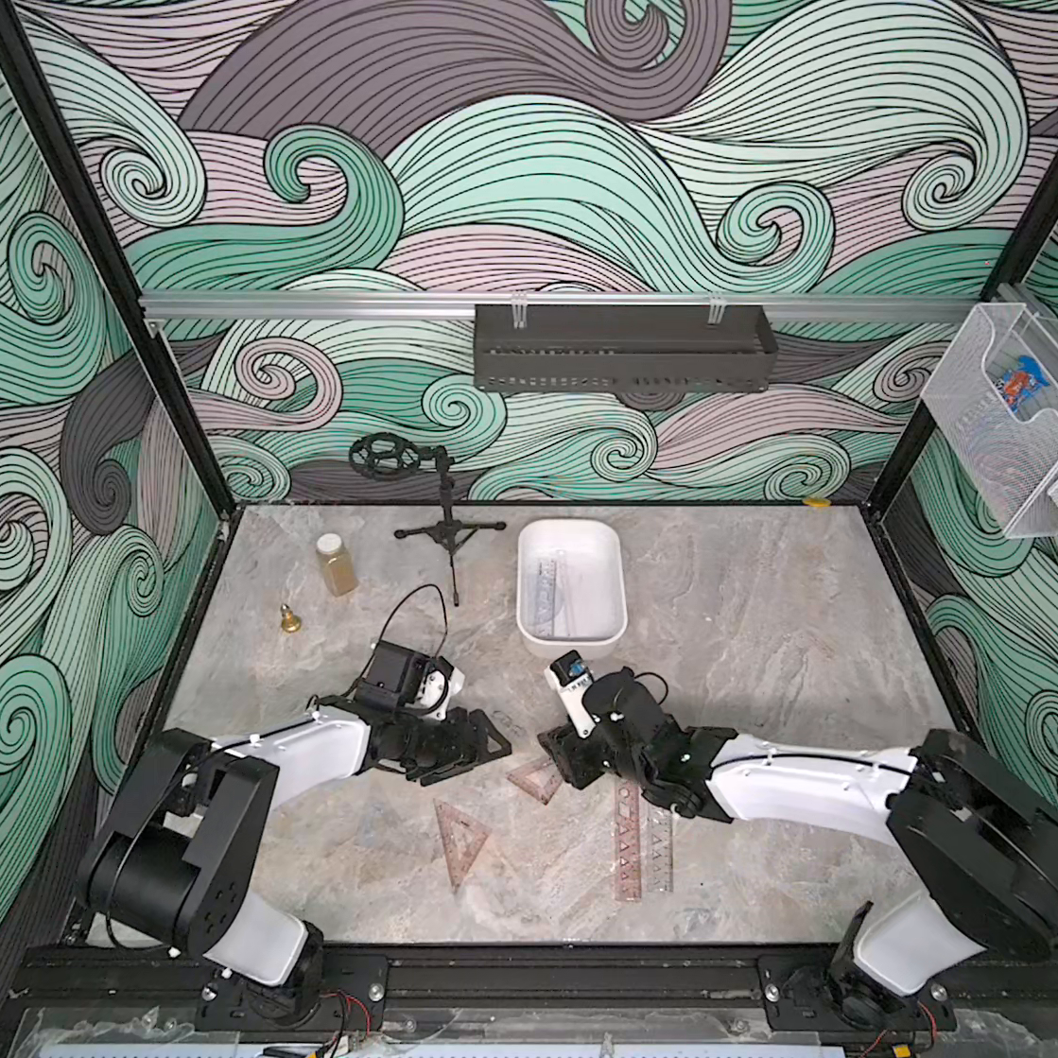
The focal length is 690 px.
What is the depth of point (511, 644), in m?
1.05
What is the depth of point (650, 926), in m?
0.80
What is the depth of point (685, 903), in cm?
81.5
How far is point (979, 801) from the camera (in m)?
0.50
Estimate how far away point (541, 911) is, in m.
0.81
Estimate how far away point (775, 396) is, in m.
1.10
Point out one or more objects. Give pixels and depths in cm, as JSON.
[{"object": "clear semicircle protractor", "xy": [547, 593], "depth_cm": 110.7}, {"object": "black tripod headphone stand", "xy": [389, 457], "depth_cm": 97.3}, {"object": "spice jar with white lid", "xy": [340, 579], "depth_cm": 108.7}, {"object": "blue red packet", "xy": [1020, 384], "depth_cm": 85.5}, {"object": "pink set square", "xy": [463, 840], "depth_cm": 85.6}, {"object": "black front frame beam", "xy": [21, 976], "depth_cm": 76.3}]
